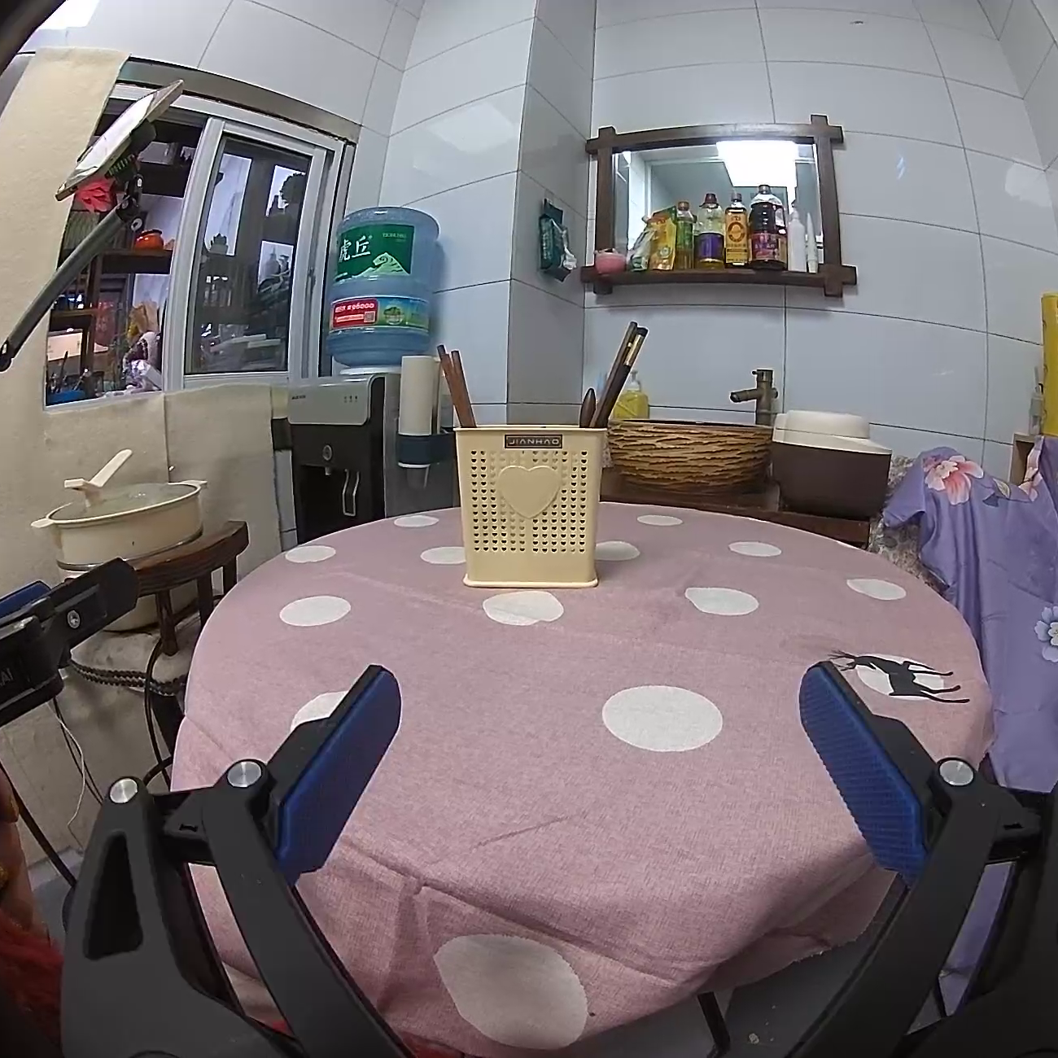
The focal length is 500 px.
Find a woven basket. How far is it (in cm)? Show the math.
Location: (677, 456)
Endpoints: (687, 492), (690, 423)
Size in the image = √((690 - 687)² + (492 - 423)²) = 69 px
Actual size ≈ 13.7 cm
Depth = focal length × actual size / size in the image = 500 × 13.7 / 69 = 99.3 cm
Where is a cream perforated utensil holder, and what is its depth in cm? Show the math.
Location: (527, 483)
Endpoints: (461, 506), (597, 506)
Size in the image = 597 - 461 = 136 px
Actual size ≈ 13.0 cm
Depth = focal length × actual size / size in the image = 500 × 13.0 / 136 = 47.8 cm
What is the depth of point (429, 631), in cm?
38.0
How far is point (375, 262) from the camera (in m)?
0.925
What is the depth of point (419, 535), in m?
0.656
